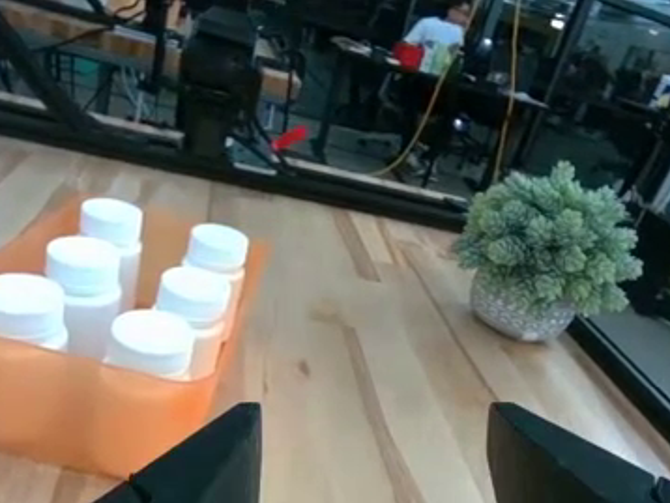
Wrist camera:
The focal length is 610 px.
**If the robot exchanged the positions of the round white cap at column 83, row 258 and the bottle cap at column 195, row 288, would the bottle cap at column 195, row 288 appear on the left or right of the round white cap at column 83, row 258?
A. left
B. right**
A. left

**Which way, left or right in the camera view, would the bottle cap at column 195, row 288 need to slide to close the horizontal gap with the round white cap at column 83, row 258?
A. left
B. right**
A. left

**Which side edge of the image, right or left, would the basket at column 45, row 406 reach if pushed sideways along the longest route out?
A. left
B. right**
B. right

